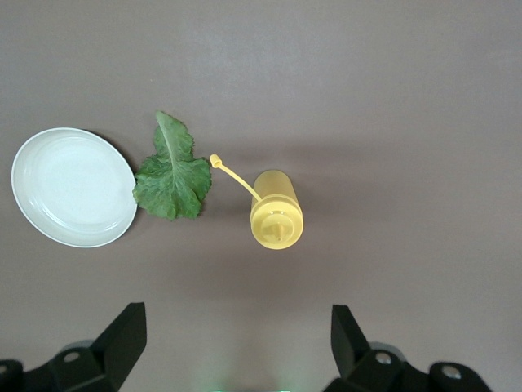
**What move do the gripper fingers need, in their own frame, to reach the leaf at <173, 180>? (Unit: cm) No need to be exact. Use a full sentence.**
To touch the leaf at <173, 180>, the robot must shift its gripper 13 centimeters to the left, 5 centimeters up and 35 centimeters forward.

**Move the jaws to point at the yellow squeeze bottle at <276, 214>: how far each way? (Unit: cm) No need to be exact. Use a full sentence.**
Lining up the fingers on the yellow squeeze bottle at <276, 214> means moving them 3 centimeters to the right and 2 centimeters up.

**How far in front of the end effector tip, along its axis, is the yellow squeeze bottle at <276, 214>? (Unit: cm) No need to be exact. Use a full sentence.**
Along where the gripper points, the separation between its tips and the yellow squeeze bottle at <276, 214> is 20 centimeters.

